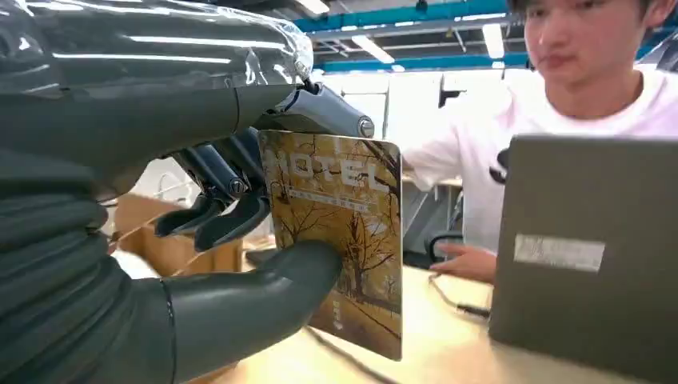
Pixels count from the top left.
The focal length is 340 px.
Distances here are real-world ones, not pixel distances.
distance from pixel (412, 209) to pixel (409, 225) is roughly 13 centimetres
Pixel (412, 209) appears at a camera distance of 263 centimetres.
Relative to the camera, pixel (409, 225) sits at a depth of 264 centimetres.
